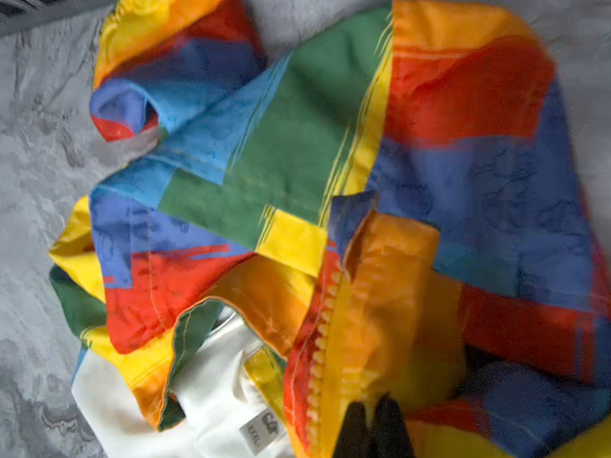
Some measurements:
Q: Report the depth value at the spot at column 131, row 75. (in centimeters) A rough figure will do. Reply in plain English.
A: Looks like 24cm.
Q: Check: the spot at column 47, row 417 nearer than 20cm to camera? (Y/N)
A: N.
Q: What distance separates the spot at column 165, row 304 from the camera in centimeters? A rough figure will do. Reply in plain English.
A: Its depth is about 25cm.
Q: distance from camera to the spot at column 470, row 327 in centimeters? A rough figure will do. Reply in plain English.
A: I'd say 18cm.
